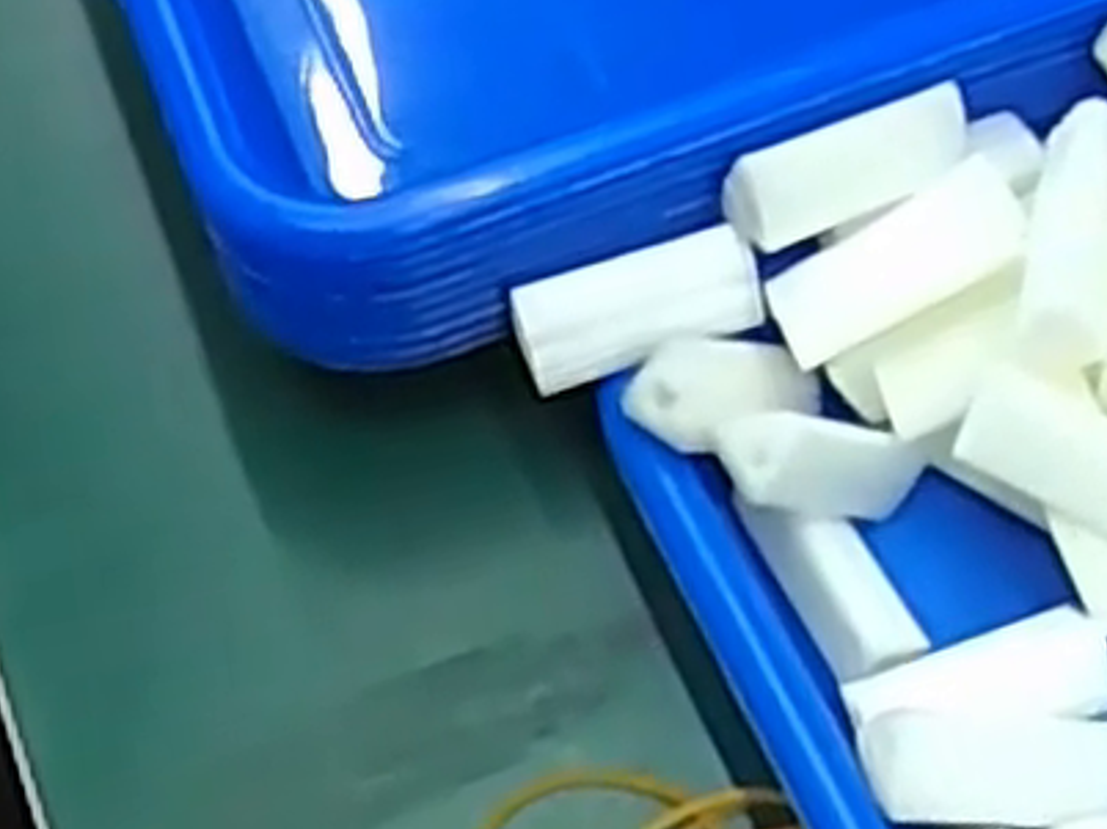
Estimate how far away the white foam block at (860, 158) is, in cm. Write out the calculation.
Edge pixels: (723, 214), (968, 125)
Actual span ≈ 4.8 cm
Apparent span = sqrt((968 - 723)^2 + (214 - 125)^2) = 261 px
Focal length ≈ 1840 px
Depth = focal length * actual span / apparent span = 1840 * 4.8 / 261 = 33.8 cm
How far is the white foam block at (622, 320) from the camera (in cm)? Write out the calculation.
Edge pixels: (518, 344), (757, 271)
Actual span ≈ 4.6 cm
Apparent span = sqrt((757 - 518)^2 + (344 - 271)^2) = 250 px
Depth = focal length * actual span / apparent span = 1840 * 4.6 / 250 = 33.9 cm
